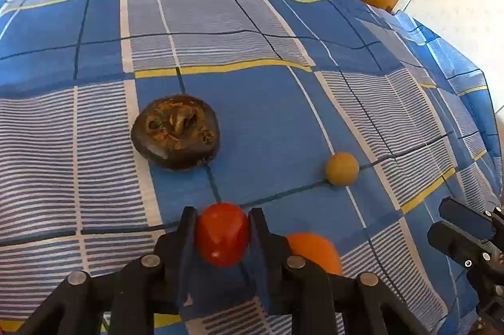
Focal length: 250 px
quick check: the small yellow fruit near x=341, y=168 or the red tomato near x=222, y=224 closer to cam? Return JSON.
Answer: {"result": "red tomato"}
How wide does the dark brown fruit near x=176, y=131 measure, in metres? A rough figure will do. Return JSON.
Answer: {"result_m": 0.05}
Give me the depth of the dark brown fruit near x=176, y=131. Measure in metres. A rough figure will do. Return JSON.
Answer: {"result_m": 0.13}
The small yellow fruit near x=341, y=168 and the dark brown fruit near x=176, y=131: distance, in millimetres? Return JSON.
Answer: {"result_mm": 108}
